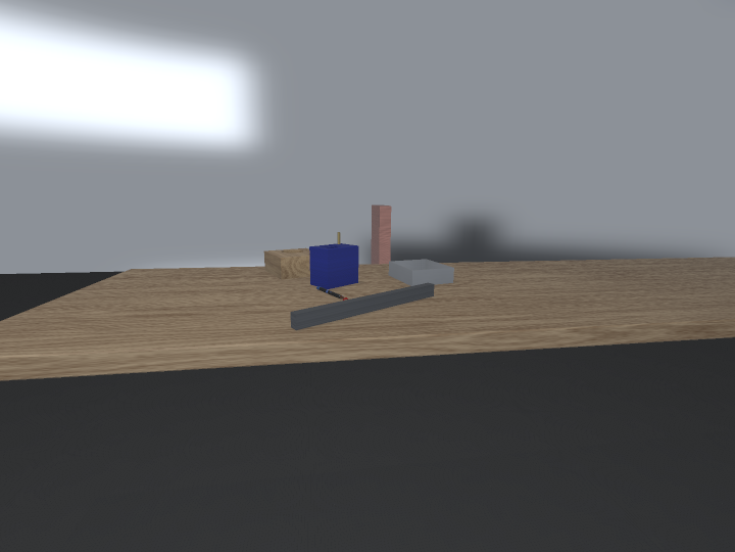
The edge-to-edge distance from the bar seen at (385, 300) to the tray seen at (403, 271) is 6.6 cm.
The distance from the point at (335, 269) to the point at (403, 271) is 15.1 cm.
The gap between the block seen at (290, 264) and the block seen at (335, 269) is 5.5 cm.
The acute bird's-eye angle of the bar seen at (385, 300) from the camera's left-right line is 40 deg.
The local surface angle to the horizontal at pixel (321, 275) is 90 deg.
